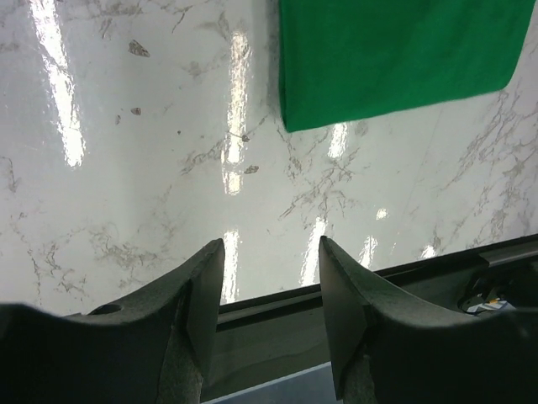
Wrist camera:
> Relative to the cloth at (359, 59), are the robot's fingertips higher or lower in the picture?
Lower.
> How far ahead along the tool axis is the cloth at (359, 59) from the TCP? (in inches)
About 5.1 in.
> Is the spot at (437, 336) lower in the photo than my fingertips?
Yes.
